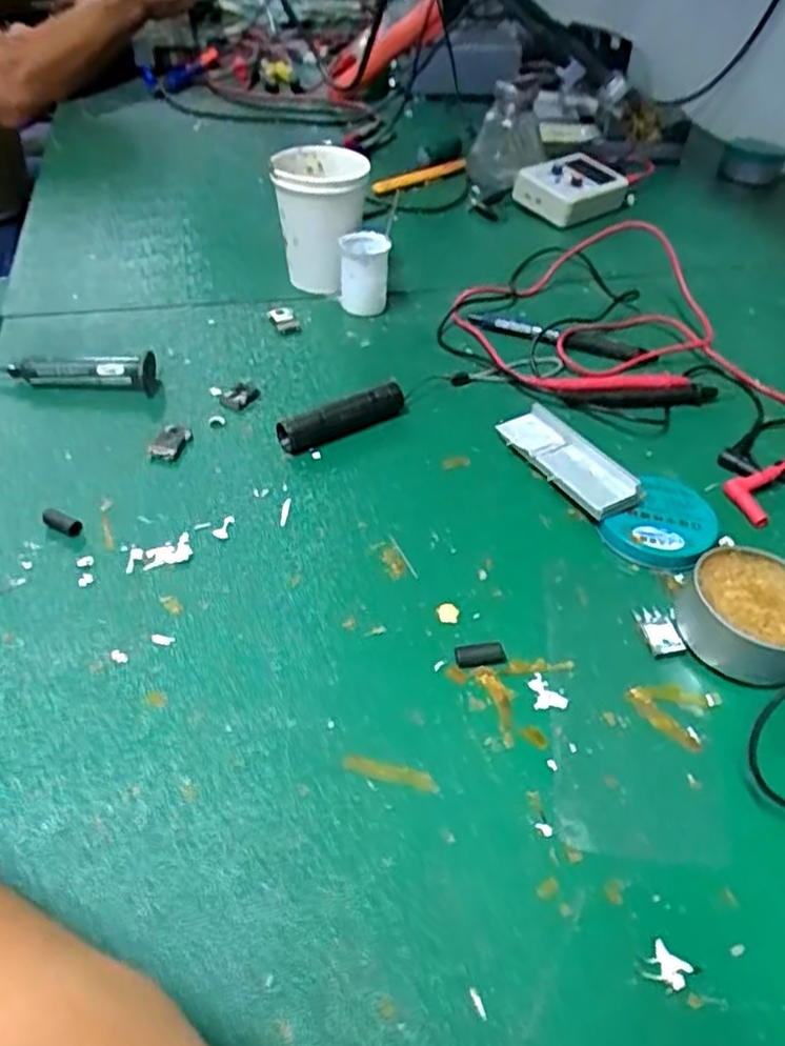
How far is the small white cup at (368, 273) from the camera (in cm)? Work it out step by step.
Endpoints: (365, 230), (365, 317)
Physical span ≈ 6.6 cm
Apparent span = 317 - 230 = 87 px
Focal length ≈ 760 px
Depth = focal length · physical span / apparent span = 760 · 6.6 / 87 = 57.7 cm
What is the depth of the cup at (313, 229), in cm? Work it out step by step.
Endpoints: (320, 144), (319, 296)
Physical span ≈ 11.9 cm
Apparent span = √((320 - 319)² + (296 - 144)²) = 152 px
Depth = focal length · physical span / apparent span = 760 · 11.9 / 152 = 59.5 cm
